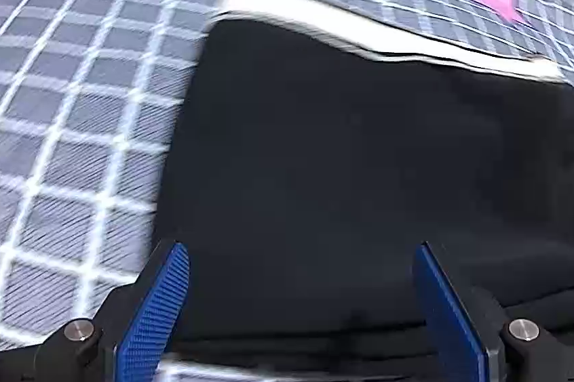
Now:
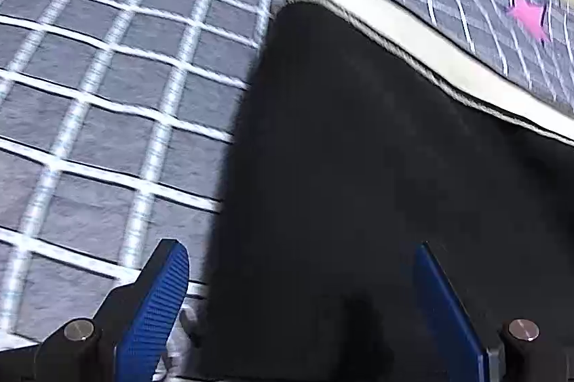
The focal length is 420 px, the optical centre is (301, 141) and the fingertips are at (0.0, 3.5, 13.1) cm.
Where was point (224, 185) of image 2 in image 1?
[170, 190]
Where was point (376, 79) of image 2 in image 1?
[326, 77]
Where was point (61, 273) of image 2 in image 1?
[37, 273]
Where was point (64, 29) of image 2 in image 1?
[38, 75]
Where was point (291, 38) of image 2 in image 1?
[228, 54]
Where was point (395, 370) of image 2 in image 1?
[357, 343]
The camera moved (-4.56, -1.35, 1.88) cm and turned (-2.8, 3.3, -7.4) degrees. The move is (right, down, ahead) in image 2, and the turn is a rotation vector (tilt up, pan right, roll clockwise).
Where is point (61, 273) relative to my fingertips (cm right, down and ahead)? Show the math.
In image 1: (37, 273)
Lens distortion: too large to triangulate
Depth by eye ≈ 13.3 cm
Right of the camera ≈ -9.0 cm
Down from the camera ≈ 5.0 cm
Offset = (right, down, depth) − fingertips = (-9.0, 5.0, 13.3) − (0.0, 3.5, 13.1) = (-9.0, 1.5, 0.2) cm
Between the fingers? no
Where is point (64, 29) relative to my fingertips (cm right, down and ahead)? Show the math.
In image 1: (38, 75)
Lens distortion: too large to triangulate
Depth by eye ≈ 19.9 cm
Right of the camera ≈ -13.1 cm
Down from the camera ≈ -6.2 cm
Offset = (right, down, depth) − fingertips = (-13.1, -6.2, 19.9) − (0.0, 3.5, 13.1) = (-13.1, -9.7, 6.8) cm
Between the fingers? no
